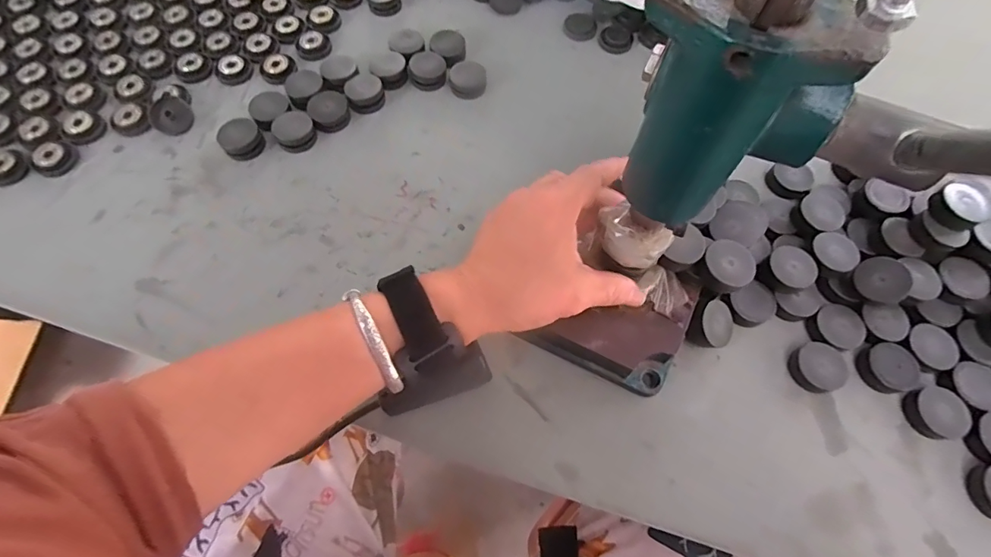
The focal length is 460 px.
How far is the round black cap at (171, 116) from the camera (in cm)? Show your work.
Edge pixels: (148, 116), (194, 116)
Actual span ≈ 3.9 cm
Apparent span = 194 - 148 = 46 px
Distance = focal length · actual span / apparent span = 460 · 3.9 / 46 = 39.0 cm
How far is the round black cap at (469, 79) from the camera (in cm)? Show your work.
Edge pixels: (447, 79), (486, 79)
Actual span ≈ 3.6 cm
Apparent span = 486 - 447 = 39 px
Distance = focal length · actual span / apparent span = 460 · 3.6 / 39 = 42.5 cm
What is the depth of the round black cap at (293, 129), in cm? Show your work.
Edge pixels: (270, 131), (316, 131)
Actual span ≈ 3.9 cm
Apparent span = 316 - 270 = 46 px
Distance = focal length · actual span / apparent span = 460 · 3.9 / 46 = 39.0 cm
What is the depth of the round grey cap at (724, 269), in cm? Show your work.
Edge pixels: (699, 268), (756, 268)
Actual span ≈ 3.7 cm
Apparent span = 756 - 699 = 57 px
Distance = focal length · actual span / apparent span = 460 · 3.7 / 57 = 29.9 cm
